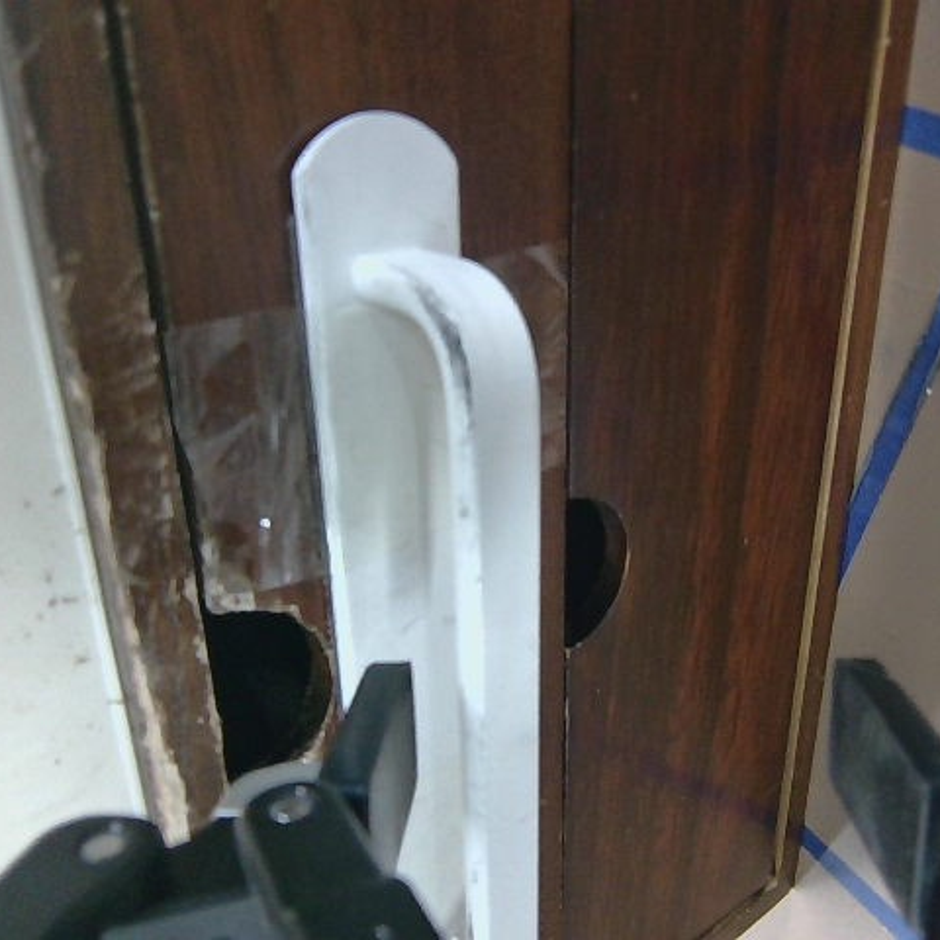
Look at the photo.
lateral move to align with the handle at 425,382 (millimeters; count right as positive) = -32
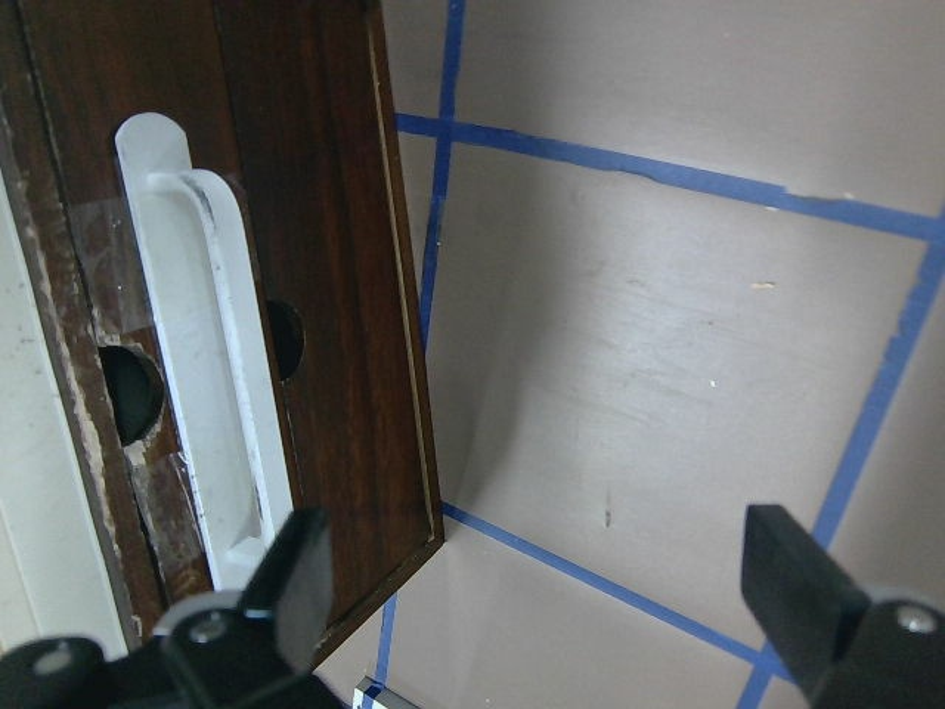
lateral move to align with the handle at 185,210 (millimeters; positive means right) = -123
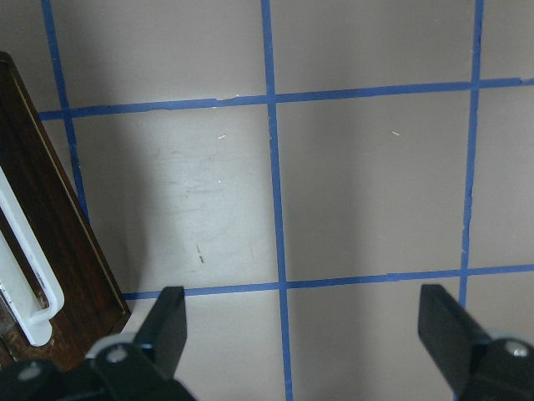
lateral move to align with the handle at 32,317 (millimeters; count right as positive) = -217
